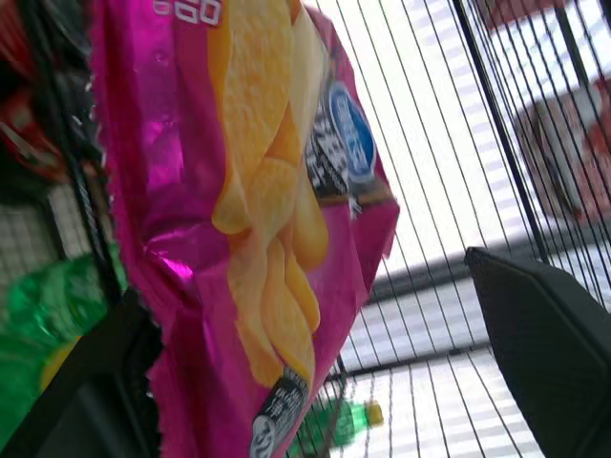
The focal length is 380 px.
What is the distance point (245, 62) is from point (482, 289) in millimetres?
77

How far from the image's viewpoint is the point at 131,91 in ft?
0.215

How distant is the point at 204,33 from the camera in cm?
7.1

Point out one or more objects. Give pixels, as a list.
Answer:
- pink chip bag (248, 239)

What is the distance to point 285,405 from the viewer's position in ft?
0.301

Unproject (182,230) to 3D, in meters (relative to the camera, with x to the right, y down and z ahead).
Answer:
(-0.021, 0.000, 0.067)

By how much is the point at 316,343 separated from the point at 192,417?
1.95 inches

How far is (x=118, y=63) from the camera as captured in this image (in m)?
0.066

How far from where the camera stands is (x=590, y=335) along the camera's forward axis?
61 millimetres

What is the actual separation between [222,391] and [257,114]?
5.8cm

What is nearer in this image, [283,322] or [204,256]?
[204,256]

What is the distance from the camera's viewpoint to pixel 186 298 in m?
0.065

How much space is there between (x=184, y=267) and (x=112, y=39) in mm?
42

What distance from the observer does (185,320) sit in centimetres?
6.5

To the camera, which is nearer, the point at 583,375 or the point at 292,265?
the point at 583,375

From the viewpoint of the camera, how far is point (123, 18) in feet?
0.214

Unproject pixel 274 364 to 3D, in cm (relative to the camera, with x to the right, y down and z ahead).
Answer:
(-0.6, 3.2, 8.8)
